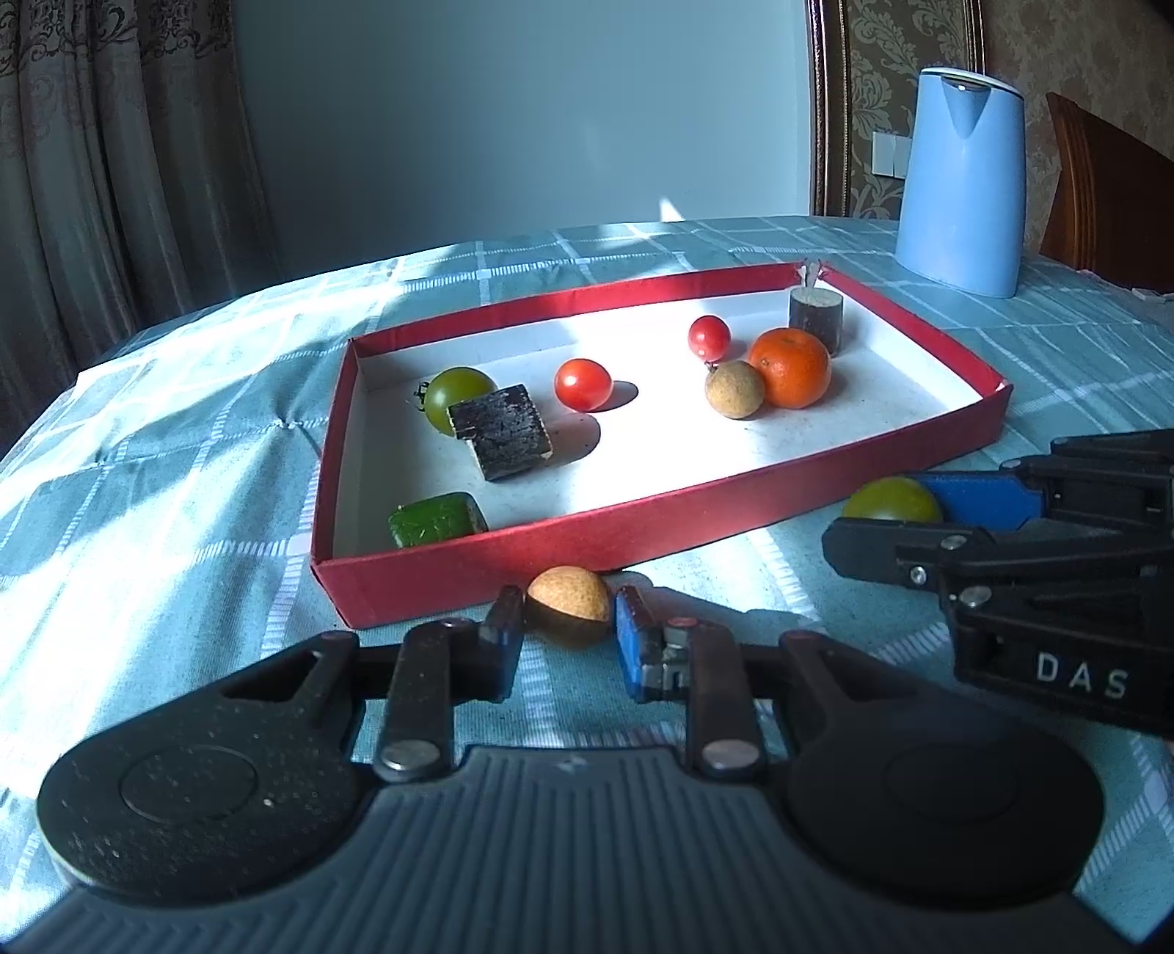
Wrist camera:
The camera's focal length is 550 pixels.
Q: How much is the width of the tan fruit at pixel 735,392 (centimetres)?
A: 2.8 cm
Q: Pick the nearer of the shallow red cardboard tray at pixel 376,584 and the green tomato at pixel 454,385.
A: the shallow red cardboard tray
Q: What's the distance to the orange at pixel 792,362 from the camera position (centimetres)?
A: 24.5 cm
